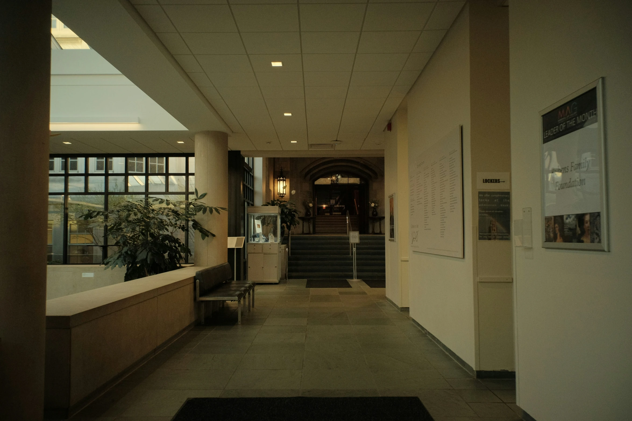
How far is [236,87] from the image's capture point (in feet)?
19.7

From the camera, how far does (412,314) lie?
6.14 meters

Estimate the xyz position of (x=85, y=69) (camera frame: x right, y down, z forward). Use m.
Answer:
(-4.89, -3.00, 8.64)

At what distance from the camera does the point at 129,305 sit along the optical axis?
158 inches

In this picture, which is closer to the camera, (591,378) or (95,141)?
(591,378)

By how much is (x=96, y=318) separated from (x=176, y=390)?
0.92 meters

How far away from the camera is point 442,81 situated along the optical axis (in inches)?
185

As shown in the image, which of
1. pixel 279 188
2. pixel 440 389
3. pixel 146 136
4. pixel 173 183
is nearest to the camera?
pixel 440 389

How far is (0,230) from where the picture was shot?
8.32 feet

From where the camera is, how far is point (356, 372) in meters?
3.98

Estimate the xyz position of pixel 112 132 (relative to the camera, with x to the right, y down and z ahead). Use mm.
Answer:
(-4203, -1603, 8414)

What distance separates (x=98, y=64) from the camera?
340 inches

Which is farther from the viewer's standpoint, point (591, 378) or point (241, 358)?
point (241, 358)

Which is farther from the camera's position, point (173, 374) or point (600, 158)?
point (173, 374)

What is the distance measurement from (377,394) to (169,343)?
9.62 ft

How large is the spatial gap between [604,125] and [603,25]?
52 cm

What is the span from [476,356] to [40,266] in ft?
12.0

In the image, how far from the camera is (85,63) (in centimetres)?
866

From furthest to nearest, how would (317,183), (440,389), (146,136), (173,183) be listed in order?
(317,183)
(173,183)
(146,136)
(440,389)

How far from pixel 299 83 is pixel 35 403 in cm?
472

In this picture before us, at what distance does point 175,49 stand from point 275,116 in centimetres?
280

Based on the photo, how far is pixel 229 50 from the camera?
486 centimetres

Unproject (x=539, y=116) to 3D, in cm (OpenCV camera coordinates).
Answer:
(147, -62, 267)
